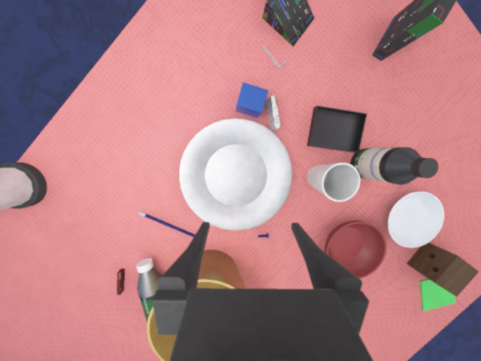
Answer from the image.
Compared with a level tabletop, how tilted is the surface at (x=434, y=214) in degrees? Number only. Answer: 43
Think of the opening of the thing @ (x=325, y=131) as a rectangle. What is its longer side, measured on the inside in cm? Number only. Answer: 10.1
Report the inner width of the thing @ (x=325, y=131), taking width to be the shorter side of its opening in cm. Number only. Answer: 7.5
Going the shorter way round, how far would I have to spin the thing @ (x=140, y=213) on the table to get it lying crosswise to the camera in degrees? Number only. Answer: 26
